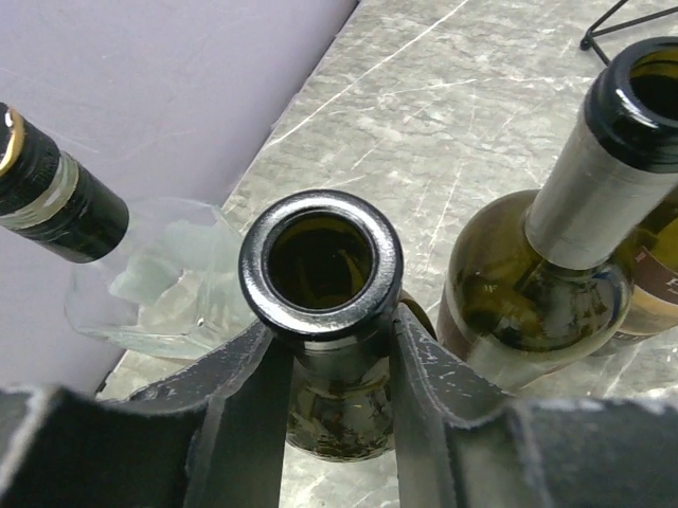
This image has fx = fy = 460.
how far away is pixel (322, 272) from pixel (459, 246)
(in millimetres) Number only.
80
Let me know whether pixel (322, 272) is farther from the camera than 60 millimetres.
Yes
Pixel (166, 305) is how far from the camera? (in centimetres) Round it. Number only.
19
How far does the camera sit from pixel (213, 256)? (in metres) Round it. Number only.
0.20
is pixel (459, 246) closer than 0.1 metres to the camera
No
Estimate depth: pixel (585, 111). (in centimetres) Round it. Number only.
10
